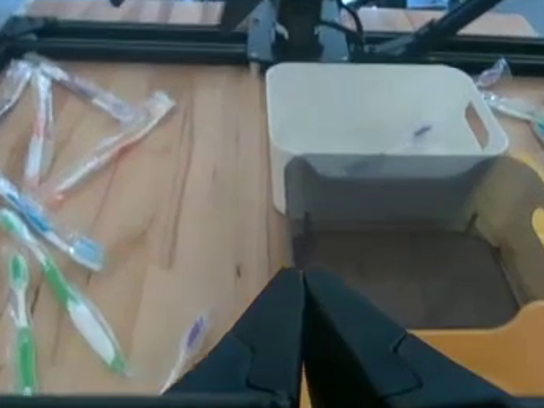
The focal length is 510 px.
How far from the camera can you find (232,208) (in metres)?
0.46

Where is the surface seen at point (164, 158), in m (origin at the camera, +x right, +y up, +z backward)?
(-0.108, 0.046, -0.509)

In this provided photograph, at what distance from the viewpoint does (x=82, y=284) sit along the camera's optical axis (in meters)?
0.40

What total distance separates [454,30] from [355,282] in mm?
379

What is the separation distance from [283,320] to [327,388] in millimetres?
15

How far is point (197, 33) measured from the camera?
2.223 ft

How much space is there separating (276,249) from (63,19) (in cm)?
48.5

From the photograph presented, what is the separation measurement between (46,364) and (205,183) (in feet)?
0.69

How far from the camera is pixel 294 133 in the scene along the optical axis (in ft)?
1.76

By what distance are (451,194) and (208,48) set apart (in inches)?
14.58

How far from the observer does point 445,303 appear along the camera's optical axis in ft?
1.31

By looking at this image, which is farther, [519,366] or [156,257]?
[156,257]

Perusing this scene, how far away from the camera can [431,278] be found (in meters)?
0.42

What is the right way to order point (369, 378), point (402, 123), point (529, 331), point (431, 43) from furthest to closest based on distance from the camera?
point (431, 43) > point (402, 123) > point (529, 331) > point (369, 378)

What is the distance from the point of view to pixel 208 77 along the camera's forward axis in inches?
24.45

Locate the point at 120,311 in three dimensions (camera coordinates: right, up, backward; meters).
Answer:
(-0.114, -0.080, -0.382)

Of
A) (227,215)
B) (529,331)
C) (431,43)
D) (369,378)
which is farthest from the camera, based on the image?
(431,43)

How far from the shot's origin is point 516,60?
665 millimetres

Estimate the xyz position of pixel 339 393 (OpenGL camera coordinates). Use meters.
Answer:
(0.010, -0.028, -0.076)

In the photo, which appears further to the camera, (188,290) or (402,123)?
(402,123)

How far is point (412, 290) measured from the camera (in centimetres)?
40.7

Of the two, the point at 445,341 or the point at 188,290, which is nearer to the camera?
the point at 445,341

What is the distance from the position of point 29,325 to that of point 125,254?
90 mm
